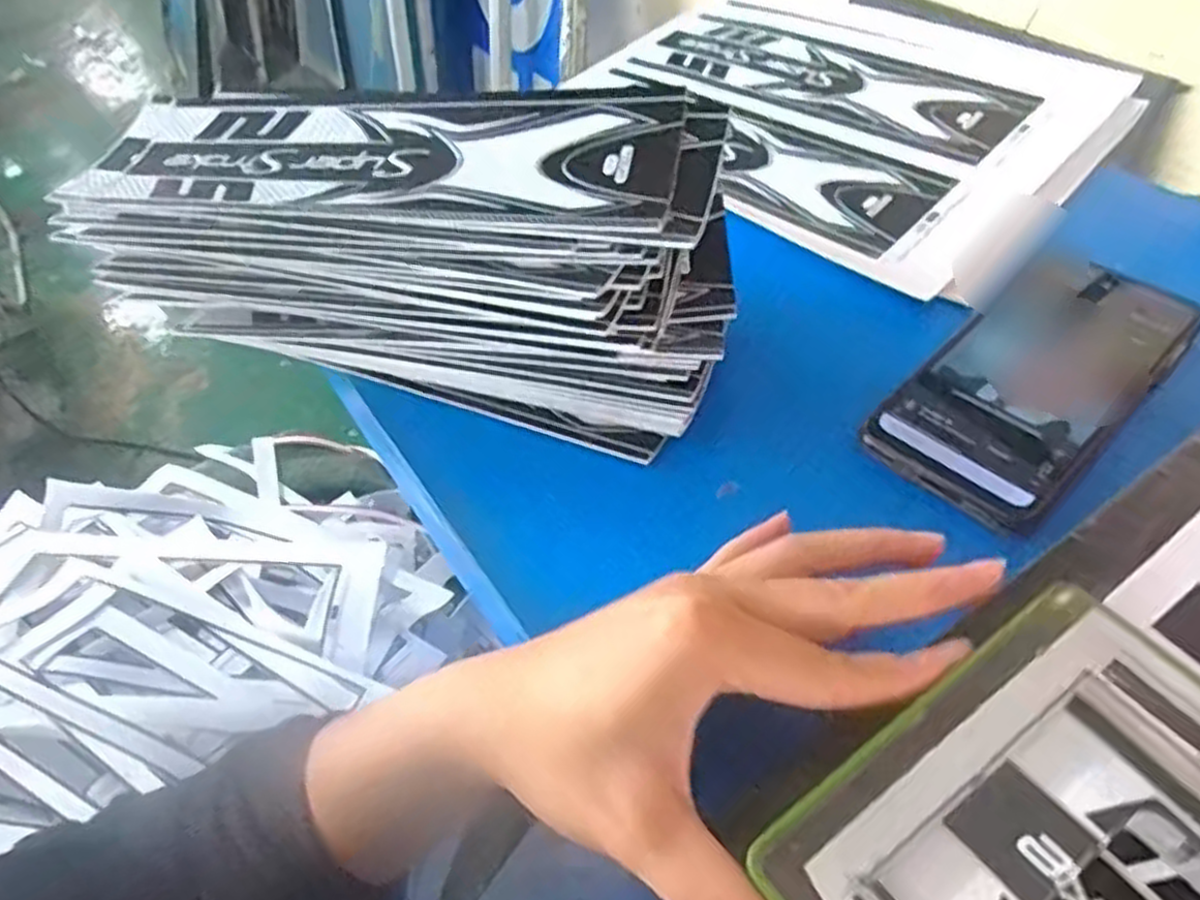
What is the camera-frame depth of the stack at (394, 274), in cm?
39.6
